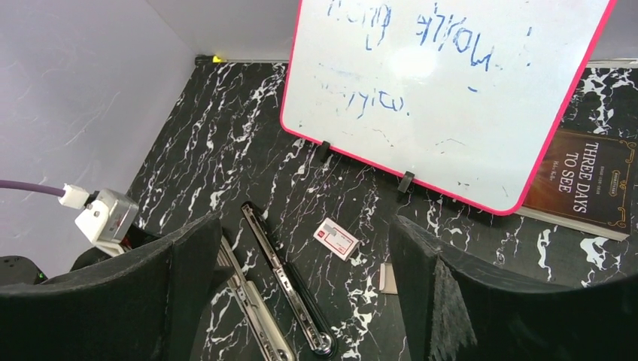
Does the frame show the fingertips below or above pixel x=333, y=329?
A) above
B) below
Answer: A) above
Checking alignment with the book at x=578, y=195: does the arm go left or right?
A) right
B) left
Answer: A) right
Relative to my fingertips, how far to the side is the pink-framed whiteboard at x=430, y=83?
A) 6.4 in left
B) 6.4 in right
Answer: B) 6.4 in right
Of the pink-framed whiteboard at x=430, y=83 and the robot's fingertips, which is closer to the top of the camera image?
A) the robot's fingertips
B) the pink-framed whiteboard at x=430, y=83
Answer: B) the pink-framed whiteboard at x=430, y=83
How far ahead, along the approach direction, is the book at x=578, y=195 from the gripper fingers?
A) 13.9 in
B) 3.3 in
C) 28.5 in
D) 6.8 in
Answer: D) 6.8 in
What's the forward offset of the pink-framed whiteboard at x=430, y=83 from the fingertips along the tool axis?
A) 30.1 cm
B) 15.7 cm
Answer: A) 30.1 cm
